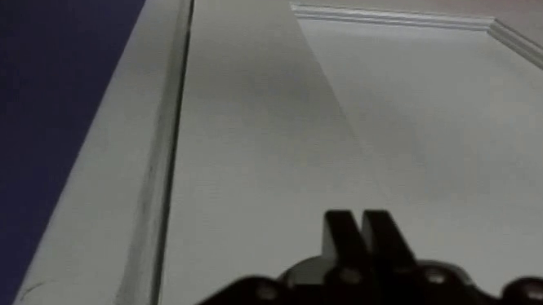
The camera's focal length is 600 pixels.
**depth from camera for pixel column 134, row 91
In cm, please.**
42.4 cm

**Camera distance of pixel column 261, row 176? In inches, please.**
14.5 in

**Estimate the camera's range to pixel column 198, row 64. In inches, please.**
21.8 in

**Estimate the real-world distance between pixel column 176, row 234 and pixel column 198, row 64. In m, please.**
0.283 m

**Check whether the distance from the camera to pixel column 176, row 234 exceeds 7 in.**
yep

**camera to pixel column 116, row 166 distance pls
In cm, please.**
31.9 cm

